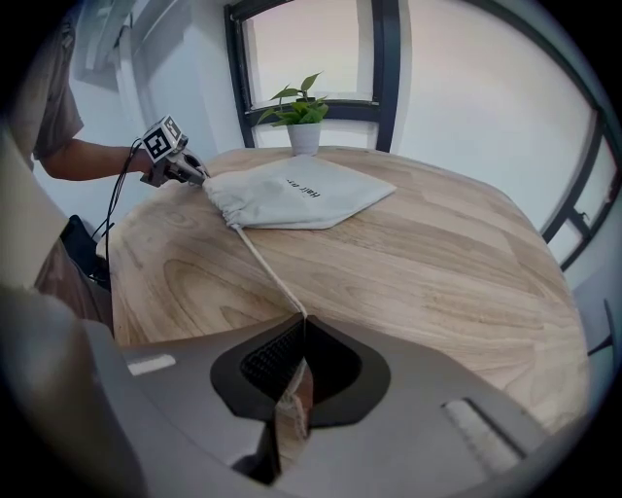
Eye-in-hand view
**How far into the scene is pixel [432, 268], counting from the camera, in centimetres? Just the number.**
12.8

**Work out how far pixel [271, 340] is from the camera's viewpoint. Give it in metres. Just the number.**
0.068

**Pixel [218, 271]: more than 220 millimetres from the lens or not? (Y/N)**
N.

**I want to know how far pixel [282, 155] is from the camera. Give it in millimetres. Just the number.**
446

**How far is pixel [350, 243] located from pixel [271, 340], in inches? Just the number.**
4.9

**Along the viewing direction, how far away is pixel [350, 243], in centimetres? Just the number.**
15.9

